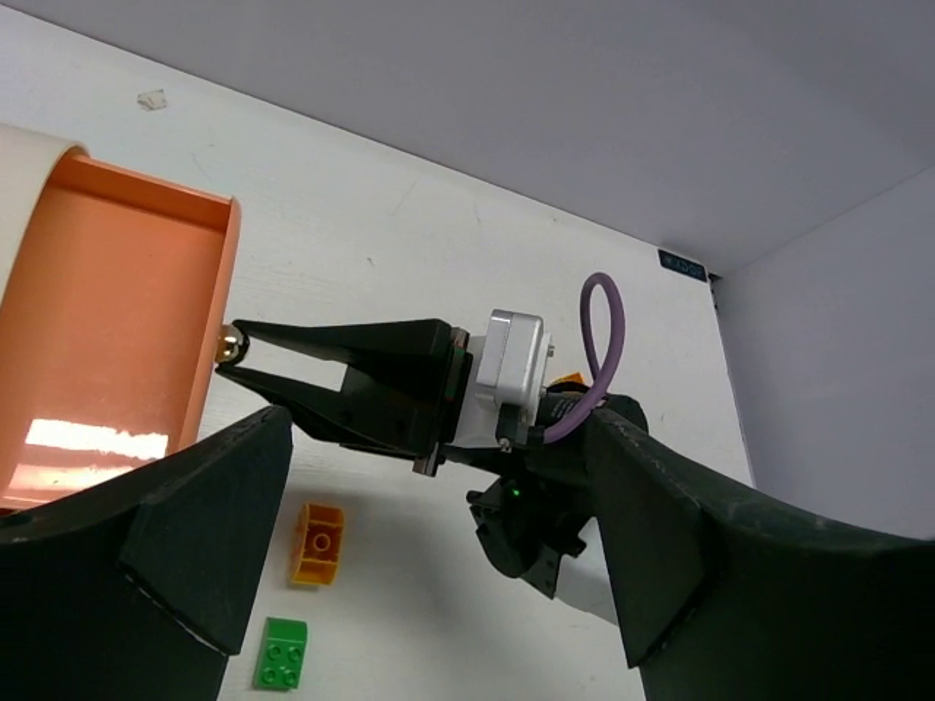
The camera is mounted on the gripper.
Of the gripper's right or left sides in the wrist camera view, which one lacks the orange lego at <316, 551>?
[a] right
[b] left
[a]
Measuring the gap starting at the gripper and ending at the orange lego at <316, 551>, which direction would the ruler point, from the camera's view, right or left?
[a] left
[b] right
[a]
